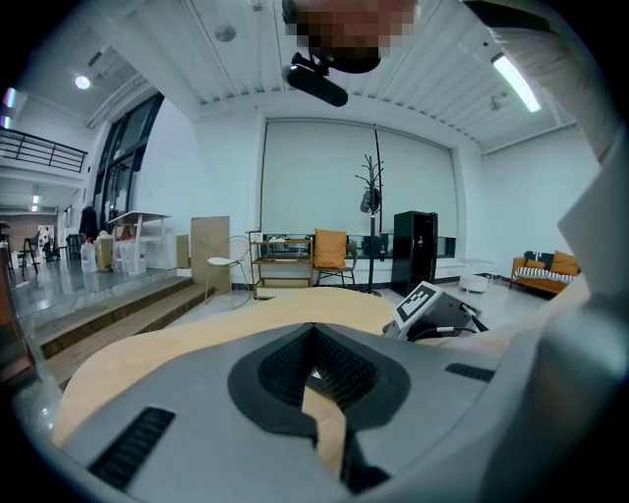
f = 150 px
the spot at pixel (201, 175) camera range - 1.7 m
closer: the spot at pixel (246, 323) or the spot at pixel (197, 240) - The spot at pixel (246, 323)
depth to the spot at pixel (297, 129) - 1.9 m
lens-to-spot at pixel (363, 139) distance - 2.0 m
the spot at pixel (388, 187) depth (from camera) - 2.1 m
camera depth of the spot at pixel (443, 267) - 2.1 m
